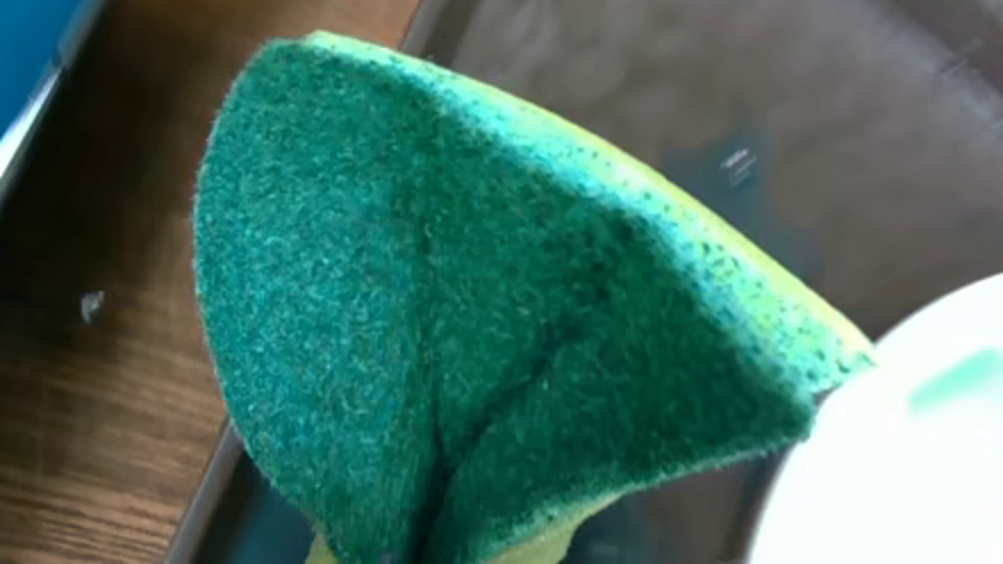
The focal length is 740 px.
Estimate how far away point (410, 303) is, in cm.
8.9
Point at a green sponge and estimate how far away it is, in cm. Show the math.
Pixel: (515, 344)
Edges: (369, 46), (611, 496)
Size in the image = sqrt((611 - 369)^2 + (496 - 46)^2) = 511 px
Physical size: about 5.9 cm
Distance from the camera = focal length * physical size / size in the image = 740 * 5.9 / 511 = 8.5 cm
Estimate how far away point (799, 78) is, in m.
0.186
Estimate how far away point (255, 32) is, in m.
0.140
